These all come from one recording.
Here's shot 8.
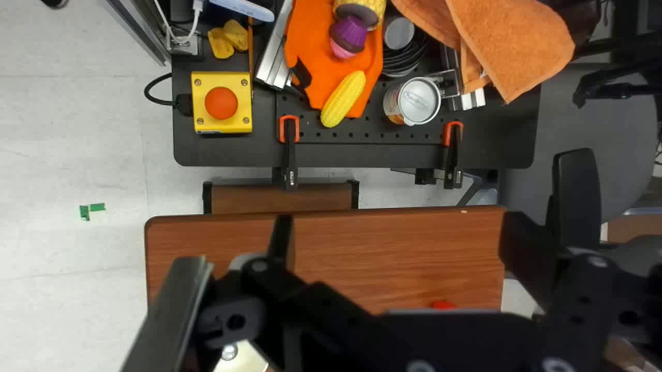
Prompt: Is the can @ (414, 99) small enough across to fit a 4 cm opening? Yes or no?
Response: no

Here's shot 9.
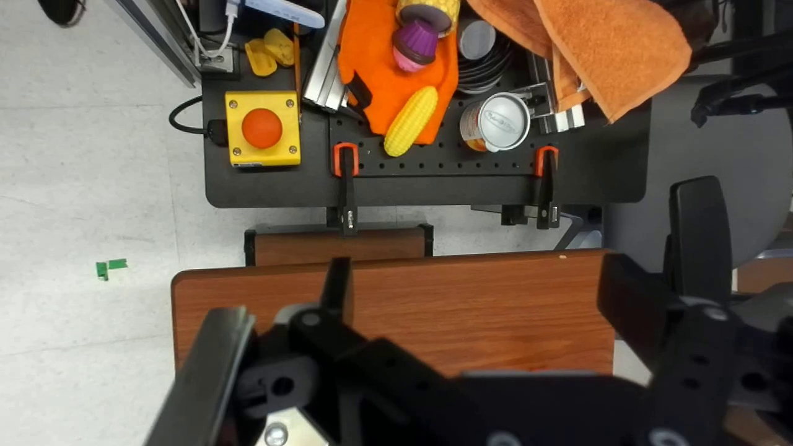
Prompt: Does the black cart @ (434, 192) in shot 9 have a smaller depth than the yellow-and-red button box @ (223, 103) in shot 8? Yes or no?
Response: no

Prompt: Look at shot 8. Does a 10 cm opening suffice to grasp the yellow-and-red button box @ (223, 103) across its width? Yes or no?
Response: yes

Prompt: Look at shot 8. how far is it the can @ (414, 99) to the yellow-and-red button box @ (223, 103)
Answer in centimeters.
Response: 26.2

